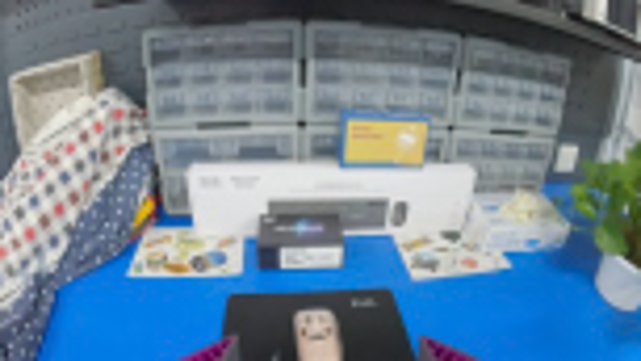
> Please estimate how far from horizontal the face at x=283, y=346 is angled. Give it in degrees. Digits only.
0
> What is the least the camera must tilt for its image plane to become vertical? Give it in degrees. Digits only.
27
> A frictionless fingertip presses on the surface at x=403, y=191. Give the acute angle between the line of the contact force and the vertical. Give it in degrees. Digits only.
88
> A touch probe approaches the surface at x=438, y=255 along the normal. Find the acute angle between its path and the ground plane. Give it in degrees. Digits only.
87
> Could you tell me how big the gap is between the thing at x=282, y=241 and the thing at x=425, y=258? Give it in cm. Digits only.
11.4
